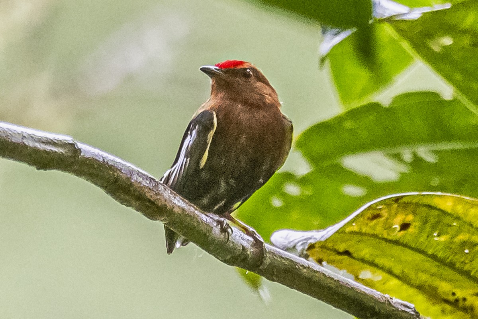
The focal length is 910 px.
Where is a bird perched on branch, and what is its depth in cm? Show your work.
Pixel: (230, 144)
Edge pixels: (171, 252), (258, 69)
Apparent span = sqrt((258 - 171)**2 + (252 - 69)**2) = 203 px
Actual span ~ 9.0 cm
Depth = focal length * actual span / apparent span = 910 * 9.0 / 203 = 40.3 cm
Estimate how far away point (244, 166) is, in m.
0.399
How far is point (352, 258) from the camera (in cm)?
34.0
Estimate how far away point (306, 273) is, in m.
0.329
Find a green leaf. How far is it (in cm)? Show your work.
Pixel: (361, 72)
Edge pixels: (336, 88), (399, 44)
Apparent span = sqrt((399 - 336)**2 + (88 - 44)**2) = 77 px
Actual span ~ 3.0 cm
Depth = focal length * actual span / apparent span = 910 * 3.0 / 77 = 35.5 cm
